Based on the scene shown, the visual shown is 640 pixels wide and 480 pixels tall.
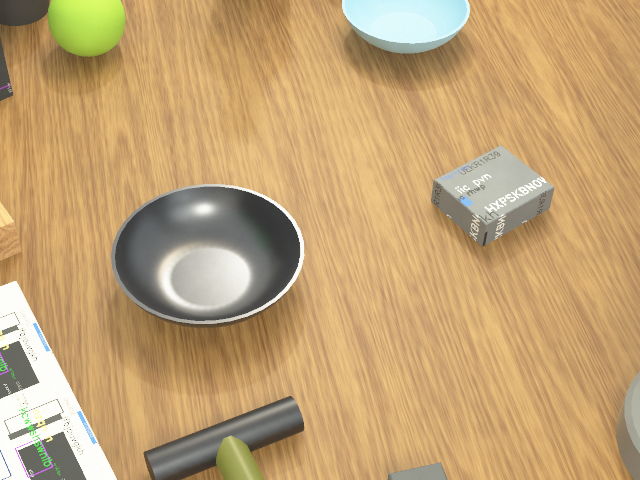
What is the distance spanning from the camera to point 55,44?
3.627 feet

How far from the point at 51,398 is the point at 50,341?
28.9 cm

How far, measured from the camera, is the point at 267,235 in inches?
35.66

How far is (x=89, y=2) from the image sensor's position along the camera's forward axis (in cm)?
104.5

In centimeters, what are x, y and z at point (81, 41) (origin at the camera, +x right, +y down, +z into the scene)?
(-22.8, -19.0, 105.3)

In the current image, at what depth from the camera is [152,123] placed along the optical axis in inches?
40.30

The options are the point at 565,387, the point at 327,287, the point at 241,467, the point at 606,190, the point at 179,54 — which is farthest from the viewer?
the point at 179,54

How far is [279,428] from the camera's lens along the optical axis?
0.767 meters

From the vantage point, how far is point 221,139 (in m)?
1.010

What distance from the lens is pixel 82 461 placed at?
1.760 ft

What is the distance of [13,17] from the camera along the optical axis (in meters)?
1.116

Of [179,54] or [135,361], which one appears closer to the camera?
[135,361]

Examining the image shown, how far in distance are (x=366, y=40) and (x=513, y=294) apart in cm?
33.3

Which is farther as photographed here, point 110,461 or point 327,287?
point 327,287

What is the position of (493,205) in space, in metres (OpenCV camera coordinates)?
(0.145, -0.029, 0.918)

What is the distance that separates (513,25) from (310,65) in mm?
224

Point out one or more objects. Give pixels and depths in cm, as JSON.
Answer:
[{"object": "bowl", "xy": [207, 255], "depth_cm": 90.3}]

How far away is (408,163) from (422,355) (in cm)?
21.9
